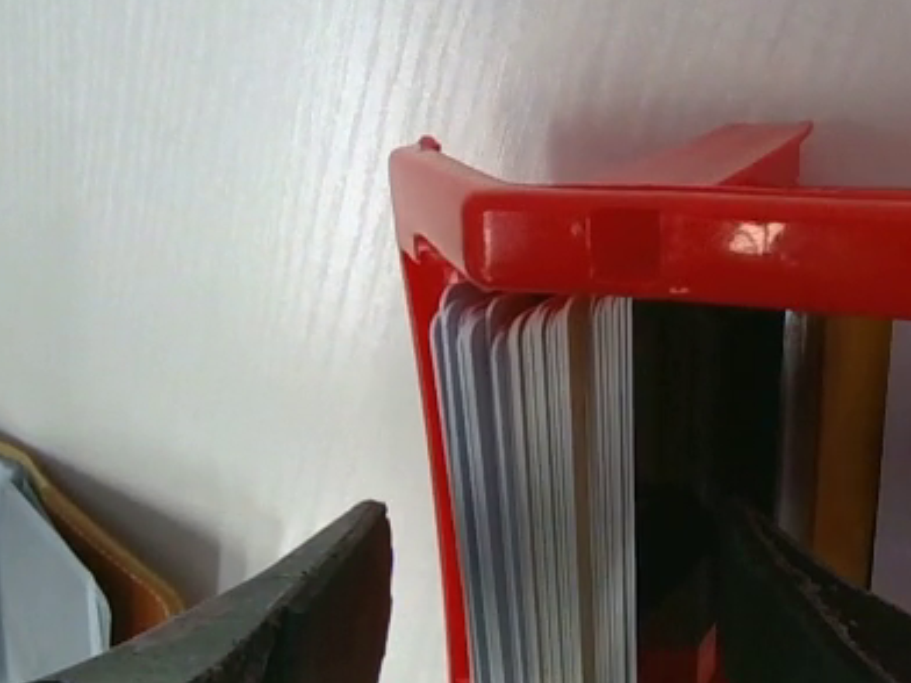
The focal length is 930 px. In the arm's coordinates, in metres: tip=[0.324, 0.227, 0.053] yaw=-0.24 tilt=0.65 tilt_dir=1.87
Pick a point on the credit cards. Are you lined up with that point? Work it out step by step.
Credit cards: at (540, 533)
Going straight down, the gripper lands at: (556, 508)
Error right in the image ≈ 0.009 m
Error up in the image ≈ 0.010 m, ignoring height (the point only appears below the landing spot because of the viewpoint)
Image right, in the arm's axes = (cos(yaw), sin(yaw)) = (cos(-0.24), sin(-0.24)) = (0.971, -0.238)
Image up, in the arm's axes = (-sin(yaw), cos(yaw)) = (0.238, 0.971)
Move = error right × image right + error up × image up = 0.009 × (0.971, -0.238) + 0.010 × (0.238, 0.971) = (0.011, 0.008) m
New position = tip + move = (0.324, 0.227) + (0.011, 0.008) = (0.335, 0.235) m
Distance to move = √(0.011² + 0.008²) = 0.014 m
Lined up (within 0.02 m)? 0.014 < 0.02, so yes
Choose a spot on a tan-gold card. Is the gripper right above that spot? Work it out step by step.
Tan-gold card: at (837, 412)
Going straight down, the gripper lands at: (556, 508)
Error right in the image ≈ 0.040 m
Error up in the image ≈ 0.011 m
Image right, in the arm's axes = (cos(yaw), sin(yaw)) = (cos(-0.24), sin(-0.24)) = (0.971, -0.238)
Image up, in the arm's axes = (-sin(yaw), cos(yaw)) = (0.238, 0.971)
Move = error right × image right + error up × image up = 0.040 × (0.971, -0.238) + 0.011 × (0.238, 0.971) = (0.041, 0.001) m
New position = tip + move = (0.324, 0.227) + (0.041, 0.001) = (0.365, 0.228) m
Distance to move = √(0.041² + 0.001²) = 0.041 m
Lined up (within 0.02 m)? 0.041 ≥ 0.02, so no
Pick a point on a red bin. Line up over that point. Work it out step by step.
Red bin: at (879, 252)
Going straight down, the gripper lands at: (556, 508)
Error right in the image ≈ 0.047 m
Error up in the image ≈ 0.051 m
Image right, in the arm's axes = (cos(yaw), sin(yaw)) = (cos(-0.24), sin(-0.24)) = (0.971, -0.238)
Image up, in the arm's axes = (-sin(yaw), cos(yaw)) = (0.238, 0.971)
Move = error right × image right + error up × image up = 0.047 × (0.971, -0.238) + 0.051 × (0.238, 0.971) = (0.058, 0.038) m
New position = tip + move = (0.324, 0.227) + (0.058, 0.038) = (0.382, 0.265) m
Distance to move = √(0.058² + 0.038²) = 0.069 m
Lined up before moving (within 0.02 m)? 0.069 ≥ 0.02, so no
